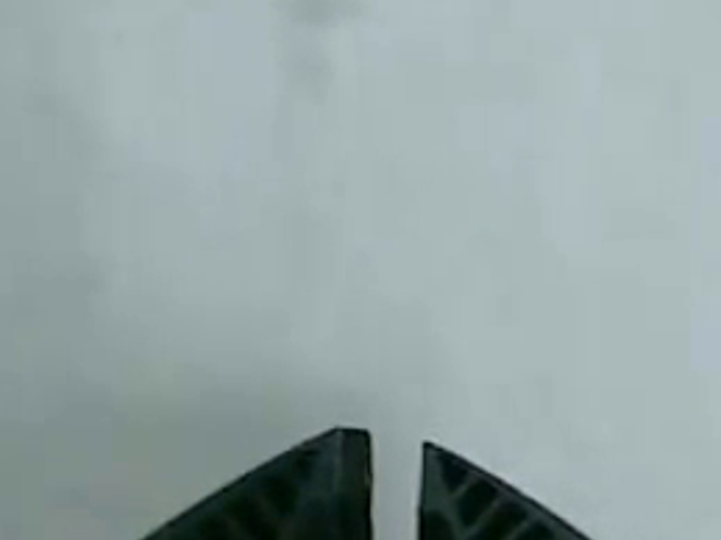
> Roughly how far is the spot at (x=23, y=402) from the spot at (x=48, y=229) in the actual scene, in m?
0.021
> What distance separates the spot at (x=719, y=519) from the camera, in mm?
137
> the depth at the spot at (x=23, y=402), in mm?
149
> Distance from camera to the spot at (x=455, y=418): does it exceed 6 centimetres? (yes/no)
yes
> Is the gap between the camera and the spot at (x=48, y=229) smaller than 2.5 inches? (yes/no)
no
